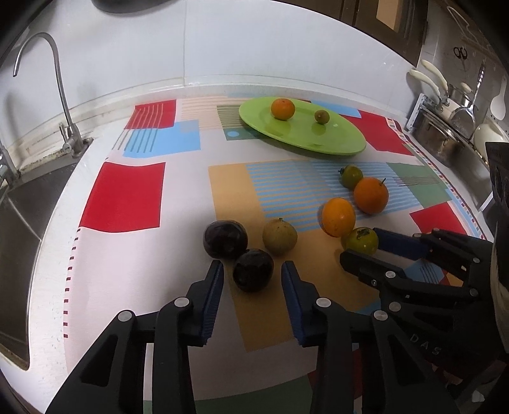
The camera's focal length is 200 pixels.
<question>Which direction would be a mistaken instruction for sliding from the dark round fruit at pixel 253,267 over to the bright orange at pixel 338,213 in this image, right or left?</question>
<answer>Left</answer>
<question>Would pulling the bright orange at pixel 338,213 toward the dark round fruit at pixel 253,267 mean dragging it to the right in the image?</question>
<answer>No</answer>
